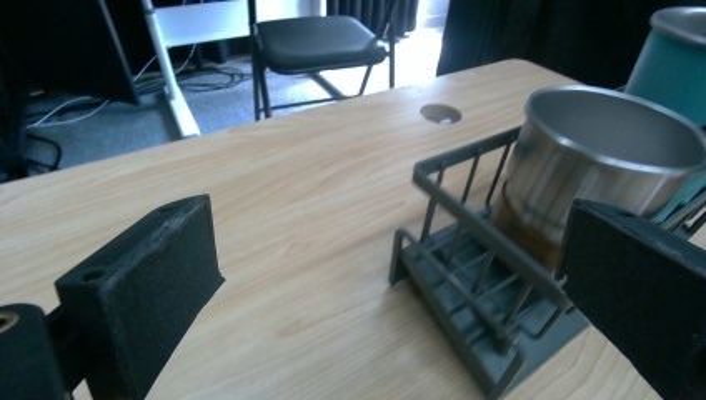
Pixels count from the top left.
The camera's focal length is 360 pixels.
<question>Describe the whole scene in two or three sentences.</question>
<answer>A light wood-grain table holds a dark grey wire rack with a silver metal cup, and a teal cup is partly visible behind it. Two black gripper fingers reach in from the lower left and right. In the background are a black chair, dark curtains and cables on a grey carpeted floor.</answer>
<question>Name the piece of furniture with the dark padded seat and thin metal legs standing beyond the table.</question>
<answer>A chair</answer>
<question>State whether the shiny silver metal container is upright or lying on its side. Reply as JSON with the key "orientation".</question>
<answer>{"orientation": "upright"}</answer>
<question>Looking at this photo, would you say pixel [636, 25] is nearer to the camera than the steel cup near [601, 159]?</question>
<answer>no</answer>
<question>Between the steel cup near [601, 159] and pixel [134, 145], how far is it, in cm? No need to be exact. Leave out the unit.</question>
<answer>162</answer>
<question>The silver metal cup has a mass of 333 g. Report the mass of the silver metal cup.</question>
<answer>333 g</answer>
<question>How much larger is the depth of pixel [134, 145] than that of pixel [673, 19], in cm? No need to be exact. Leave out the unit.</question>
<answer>121</answer>
